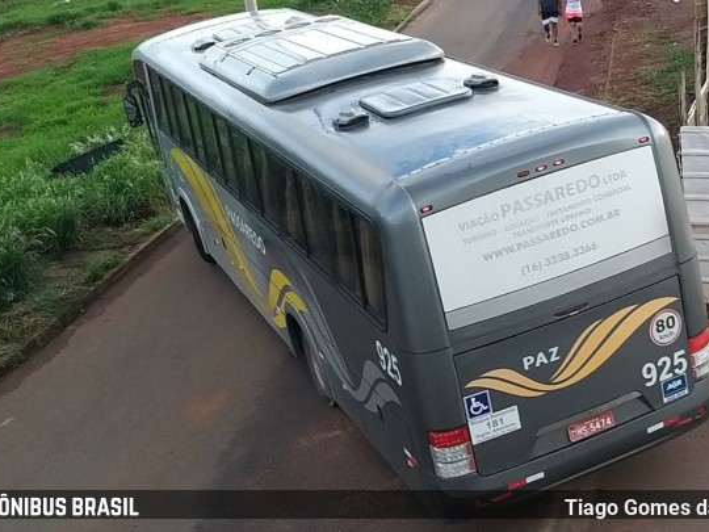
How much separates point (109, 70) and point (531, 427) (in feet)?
69.1

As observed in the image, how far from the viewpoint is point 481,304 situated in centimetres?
595

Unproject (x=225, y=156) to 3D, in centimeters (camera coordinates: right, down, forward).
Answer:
(-134, -113, 989)

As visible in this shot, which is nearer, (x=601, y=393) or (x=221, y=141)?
(x=601, y=393)

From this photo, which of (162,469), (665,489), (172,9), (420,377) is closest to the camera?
(420,377)

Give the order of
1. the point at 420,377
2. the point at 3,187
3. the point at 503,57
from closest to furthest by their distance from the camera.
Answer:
the point at 420,377
the point at 3,187
the point at 503,57

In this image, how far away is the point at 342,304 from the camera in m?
7.18

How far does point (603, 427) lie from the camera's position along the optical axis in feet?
21.2

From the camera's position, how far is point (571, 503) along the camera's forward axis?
7089 millimetres

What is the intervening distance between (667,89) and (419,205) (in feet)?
35.5

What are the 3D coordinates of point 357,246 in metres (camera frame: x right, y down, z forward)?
(0.02, -0.14, 6.53)

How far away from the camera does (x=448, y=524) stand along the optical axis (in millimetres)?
6797

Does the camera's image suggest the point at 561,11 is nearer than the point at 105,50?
Yes

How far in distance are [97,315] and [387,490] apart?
5997 millimetres

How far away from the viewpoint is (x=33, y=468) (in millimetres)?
9189

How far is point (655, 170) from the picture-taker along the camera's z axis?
6.24m

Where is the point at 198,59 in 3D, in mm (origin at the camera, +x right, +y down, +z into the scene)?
(-1795, -2379, 10979)

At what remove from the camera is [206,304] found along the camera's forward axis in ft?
39.5

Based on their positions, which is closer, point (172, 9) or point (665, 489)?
point (665, 489)

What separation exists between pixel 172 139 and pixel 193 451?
4.90m

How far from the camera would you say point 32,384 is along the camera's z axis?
10.9 metres

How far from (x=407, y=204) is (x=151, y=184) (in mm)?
10177

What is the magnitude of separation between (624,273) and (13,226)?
9724 mm
